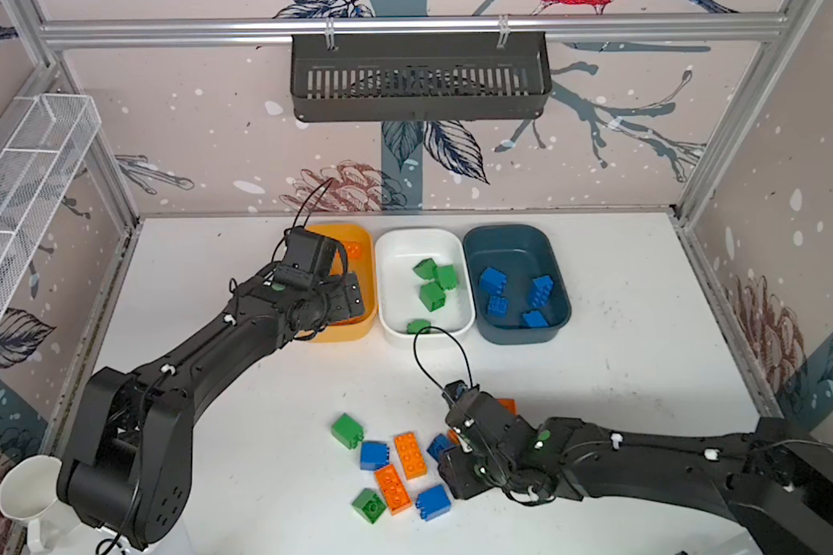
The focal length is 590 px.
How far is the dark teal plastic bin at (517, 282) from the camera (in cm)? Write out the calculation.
Edges: (470, 290), (564, 273)
True size ≈ 17.0 cm
Size in the image = sqrt((564 - 470)^2 + (290 - 273)^2) = 96 px
Distance = focal length * true size / size in the image = 590 * 17.0 / 96 = 104.5 cm
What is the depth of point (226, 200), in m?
1.254
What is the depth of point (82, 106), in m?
0.896
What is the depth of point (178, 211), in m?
1.265
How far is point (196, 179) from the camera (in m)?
1.219
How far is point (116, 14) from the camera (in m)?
0.946
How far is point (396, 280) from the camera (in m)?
1.119
